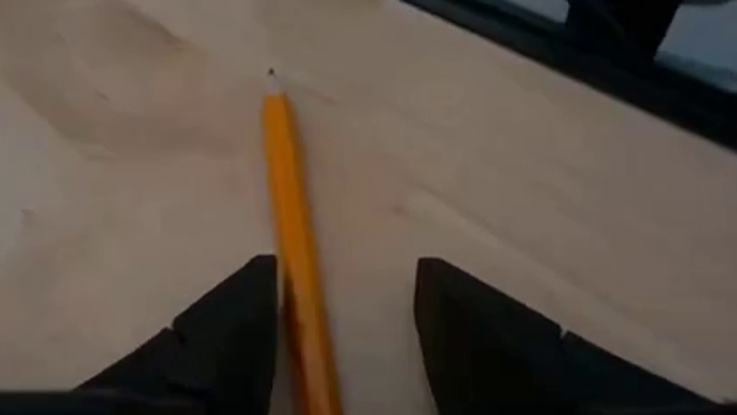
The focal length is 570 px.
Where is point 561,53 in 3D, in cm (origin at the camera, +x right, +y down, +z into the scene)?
(5.2, -4.2, 16.0)

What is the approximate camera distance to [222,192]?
13.0cm

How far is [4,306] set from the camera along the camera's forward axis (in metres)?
0.110

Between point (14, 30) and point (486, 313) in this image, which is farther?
point (14, 30)

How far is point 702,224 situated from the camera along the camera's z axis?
12.9 cm

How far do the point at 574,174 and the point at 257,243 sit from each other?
0.243ft

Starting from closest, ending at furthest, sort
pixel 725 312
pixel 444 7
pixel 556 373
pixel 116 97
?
pixel 556 373, pixel 725 312, pixel 116 97, pixel 444 7

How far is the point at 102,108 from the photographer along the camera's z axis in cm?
14.7

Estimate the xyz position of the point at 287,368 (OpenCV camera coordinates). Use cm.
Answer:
(-1.5, 3.0, 10.5)

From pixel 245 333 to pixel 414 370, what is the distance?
1.73 inches

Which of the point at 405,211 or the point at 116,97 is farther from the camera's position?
the point at 116,97

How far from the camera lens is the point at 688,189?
13.5 cm

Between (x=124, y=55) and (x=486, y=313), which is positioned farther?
(x=124, y=55)

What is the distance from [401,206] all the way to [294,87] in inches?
1.92

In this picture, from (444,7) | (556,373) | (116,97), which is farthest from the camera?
(444,7)

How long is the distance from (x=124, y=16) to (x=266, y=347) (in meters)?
0.133

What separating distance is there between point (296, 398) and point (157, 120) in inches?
3.27

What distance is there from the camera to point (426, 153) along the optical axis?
13.9 cm

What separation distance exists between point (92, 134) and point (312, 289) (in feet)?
0.249

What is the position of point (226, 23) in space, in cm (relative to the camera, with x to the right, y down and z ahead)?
(-4.4, -5.7, 17.0)

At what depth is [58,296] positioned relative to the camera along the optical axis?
0.368 feet

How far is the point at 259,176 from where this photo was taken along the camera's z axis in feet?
0.438

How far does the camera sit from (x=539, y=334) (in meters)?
0.076
